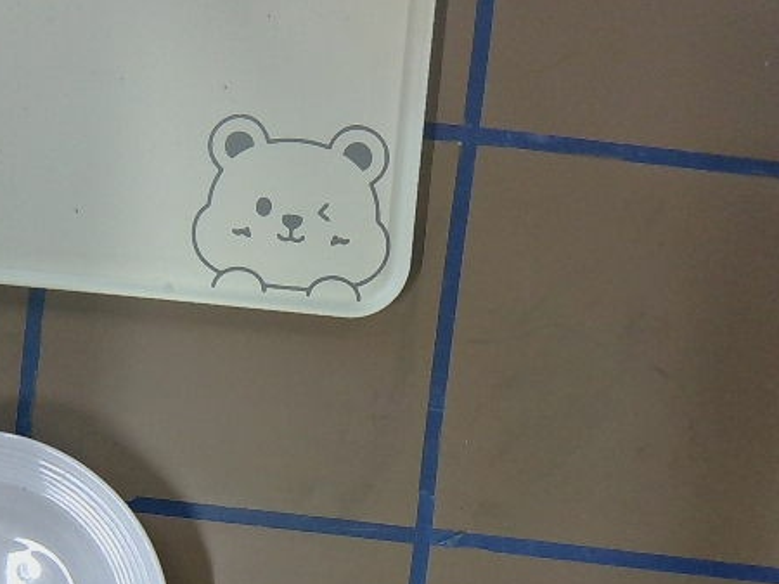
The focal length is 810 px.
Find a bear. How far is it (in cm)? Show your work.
Position in the image: (288, 220)
Edges: (207, 199), (381, 215)
Size in pixels = sqrt((381 - 207)**2 + (215 - 199)**2) = 175 px
True size ~ 10.3 cm
Distance = focal length * true size / size in pixels = 810 * 10.3 / 175 = 47.7 cm
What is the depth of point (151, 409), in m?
0.484
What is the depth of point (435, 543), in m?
0.488
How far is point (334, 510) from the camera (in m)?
0.487
